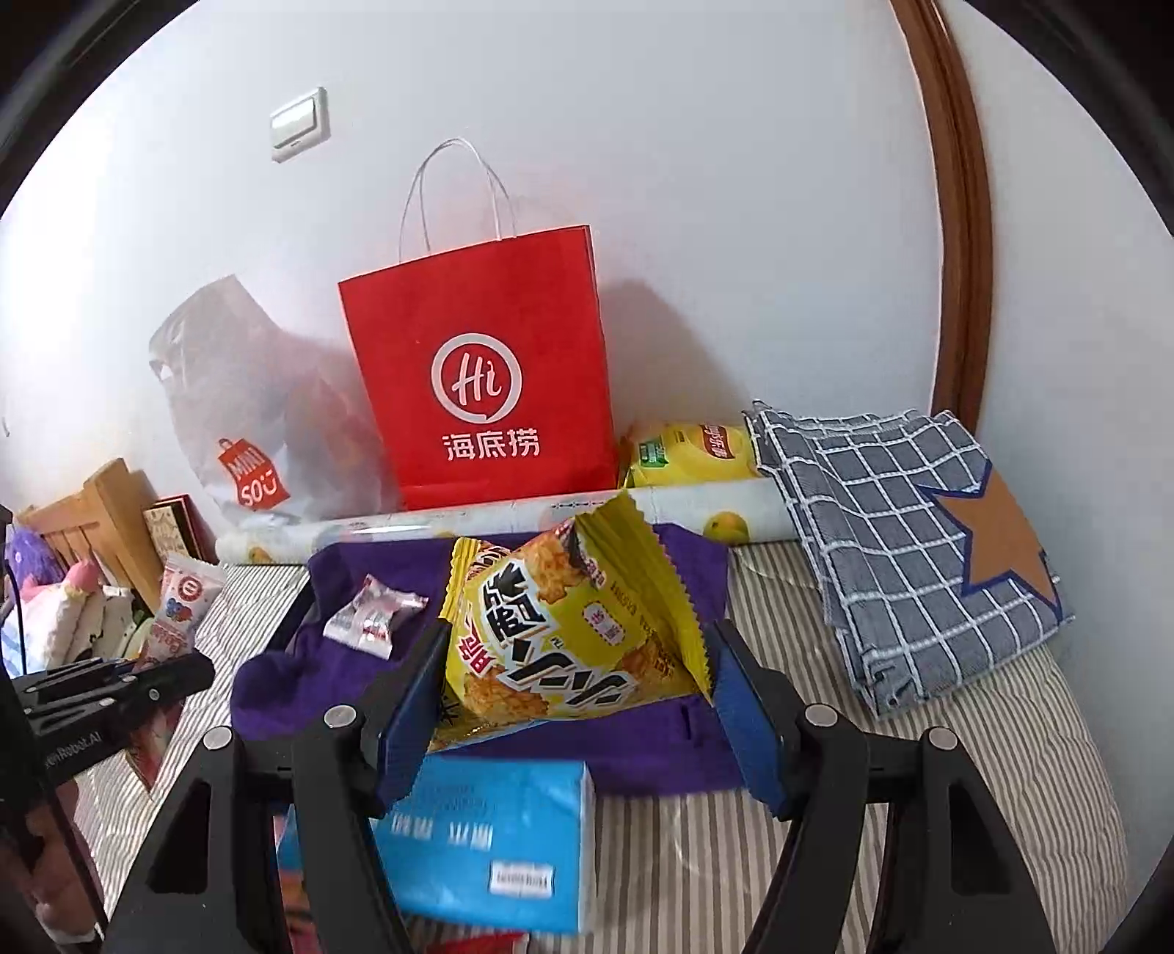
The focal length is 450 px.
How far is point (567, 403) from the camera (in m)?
0.381
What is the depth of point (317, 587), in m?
0.355
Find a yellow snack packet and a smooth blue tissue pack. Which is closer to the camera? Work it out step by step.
Yellow snack packet: at (580, 624), depth ≈ 8.8 cm
Smooth blue tissue pack: at (491, 842), depth ≈ 15.2 cm
Compare the depths: 8.8 < 15.2
Answer: yellow snack packet
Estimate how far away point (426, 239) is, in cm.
41.8
